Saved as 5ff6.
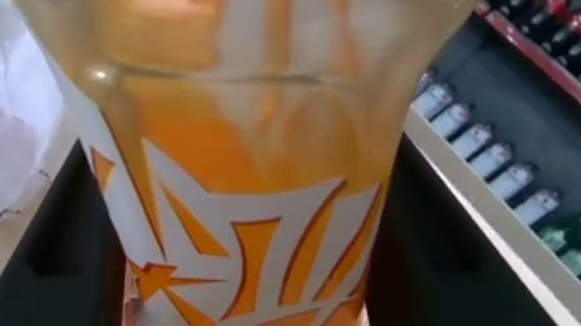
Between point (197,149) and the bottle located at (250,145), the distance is 0.7 cm.
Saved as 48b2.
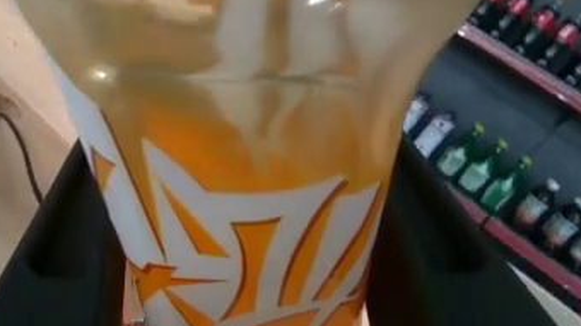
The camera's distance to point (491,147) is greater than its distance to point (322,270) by 163.6 cm.
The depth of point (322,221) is 7.9 cm.
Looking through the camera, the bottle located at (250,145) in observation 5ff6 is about 7.2 cm away.
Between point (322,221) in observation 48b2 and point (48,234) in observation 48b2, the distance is 4.1 cm.
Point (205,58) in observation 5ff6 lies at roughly 6.6 cm from the camera.
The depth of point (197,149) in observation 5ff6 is 7.1 cm.
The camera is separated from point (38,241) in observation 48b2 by 8.0 cm.
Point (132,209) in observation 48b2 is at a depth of 7.7 cm.
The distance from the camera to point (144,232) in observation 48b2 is 7.8 cm.
